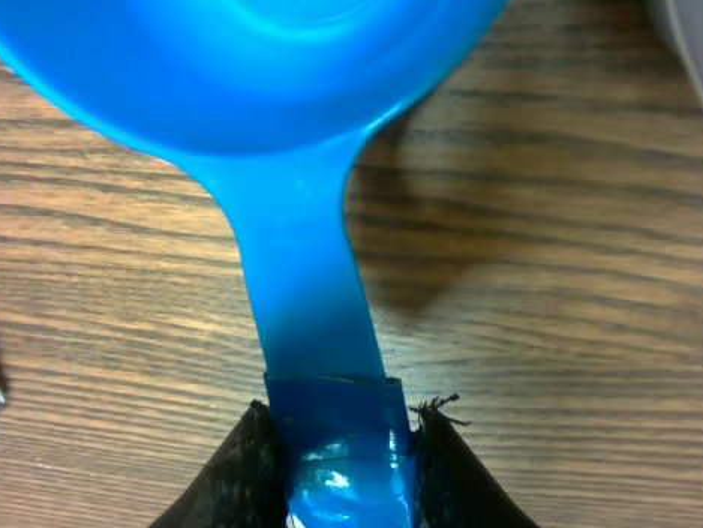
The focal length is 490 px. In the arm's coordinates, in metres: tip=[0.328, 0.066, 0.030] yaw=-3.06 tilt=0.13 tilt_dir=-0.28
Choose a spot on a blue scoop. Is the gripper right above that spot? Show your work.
Blue scoop: at (243, 80)
Spot straight below the gripper: (360, 434)
Error right in the picture ≈ -0.023 m
Error up in the picture ≈ 0.065 m
Picture right, in the arm's axes = (cos(yaw), sin(yaw)) = (cos(-3.06), sin(-3.06)) = (-0.997, -0.082)
Picture up, in the arm's axes = (-sin(yaw), cos(yaw)) = (0.082, -0.997)
Move = error right × picture right + error up × picture up = -0.023 × (-0.997, -0.082) + 0.065 × (0.082, -0.997) = (0.028, -0.063) m
New position = tip + move = (0.328, 0.066) + (0.028, -0.063) = (0.356, 0.003) m
Length of the move = √(0.028² + (-0.063)²) = 0.069 m
Lined up (within 0.02 m)? 0.069 ≥ 0.02, so no
